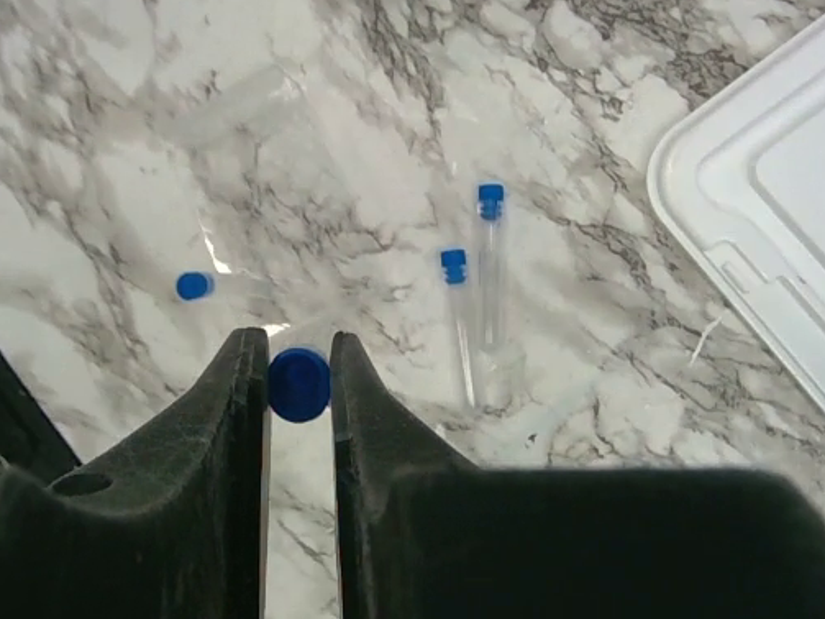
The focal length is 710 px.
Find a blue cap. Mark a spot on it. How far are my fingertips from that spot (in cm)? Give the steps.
Where the fingertips would meet: at (301, 346), depth ≈ 14.9 cm
Blue cap: at (300, 378), depth ≈ 12.8 cm
Forward = object depth − fingertip depth = 12.8 − 14.9 = -2.1 cm
Right of the fingertips ≈ 0.1 cm
Down from the fingertips ≈ 0.3 cm
Straight-line distance = √(forward² + right² + down²) = √((-2.1)² + 0.1² + 0.3²) = 2.1 cm
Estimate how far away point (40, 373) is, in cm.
43.8
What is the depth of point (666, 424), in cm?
33.8
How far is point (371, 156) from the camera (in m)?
0.387
